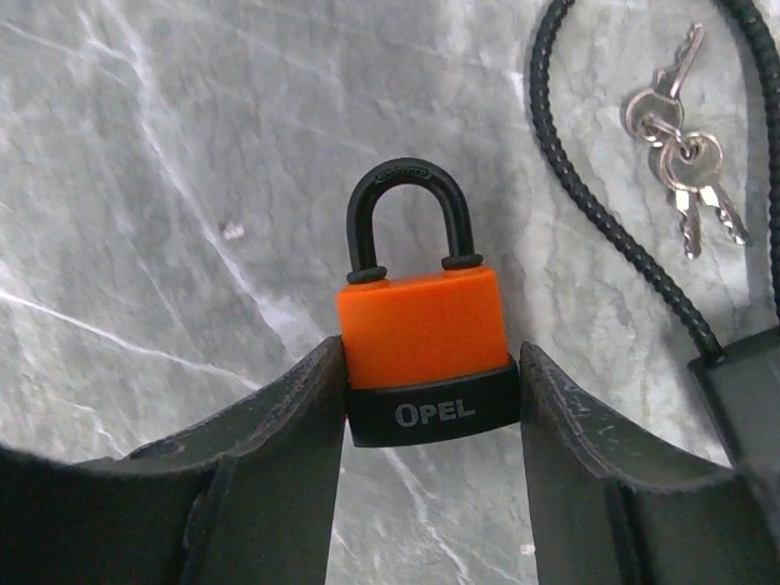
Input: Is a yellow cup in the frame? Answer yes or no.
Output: no
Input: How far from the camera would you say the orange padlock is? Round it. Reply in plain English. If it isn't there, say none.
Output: The range from the camera to the orange padlock is 0.13 m.
